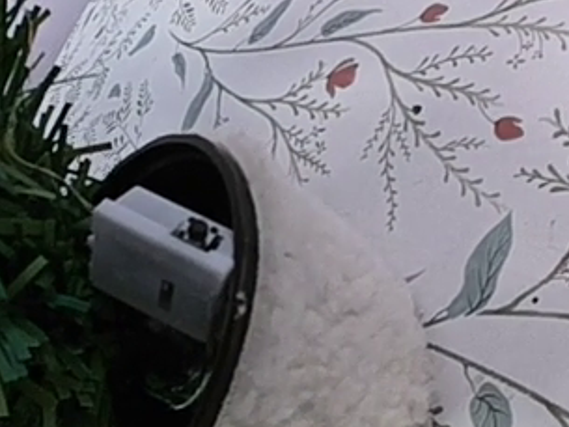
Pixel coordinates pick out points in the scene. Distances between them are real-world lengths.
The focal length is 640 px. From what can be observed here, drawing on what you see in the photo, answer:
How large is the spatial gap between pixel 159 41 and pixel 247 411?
312mm

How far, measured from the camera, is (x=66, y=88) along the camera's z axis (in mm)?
503

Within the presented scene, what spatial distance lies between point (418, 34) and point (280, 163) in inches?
2.68

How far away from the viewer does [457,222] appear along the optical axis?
0.16 m

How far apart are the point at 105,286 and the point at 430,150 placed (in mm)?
105

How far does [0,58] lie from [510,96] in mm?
129

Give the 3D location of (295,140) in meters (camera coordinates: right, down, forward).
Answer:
(0.004, -0.027, 0.232)

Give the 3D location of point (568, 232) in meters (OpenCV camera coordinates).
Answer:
(0.066, 0.004, 0.138)

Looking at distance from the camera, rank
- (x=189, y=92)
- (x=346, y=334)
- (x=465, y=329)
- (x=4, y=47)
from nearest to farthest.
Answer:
1. (x=4, y=47)
2. (x=346, y=334)
3. (x=465, y=329)
4. (x=189, y=92)

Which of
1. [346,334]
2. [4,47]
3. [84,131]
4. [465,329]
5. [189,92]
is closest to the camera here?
[4,47]

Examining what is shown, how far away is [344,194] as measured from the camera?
200mm

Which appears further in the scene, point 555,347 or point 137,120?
point 137,120

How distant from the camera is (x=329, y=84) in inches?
9.06

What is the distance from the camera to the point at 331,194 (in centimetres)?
20.5

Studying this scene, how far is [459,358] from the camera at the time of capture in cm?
14.5

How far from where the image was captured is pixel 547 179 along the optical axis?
0.483 ft

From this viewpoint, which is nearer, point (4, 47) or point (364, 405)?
point (4, 47)

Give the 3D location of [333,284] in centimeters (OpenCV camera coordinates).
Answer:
(1.0, 1.4, 12.6)

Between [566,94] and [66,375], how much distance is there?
135mm

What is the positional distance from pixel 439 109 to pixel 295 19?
0.358ft

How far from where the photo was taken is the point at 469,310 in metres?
0.15

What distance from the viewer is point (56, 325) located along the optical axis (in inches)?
4.23

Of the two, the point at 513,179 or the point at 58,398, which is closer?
the point at 58,398
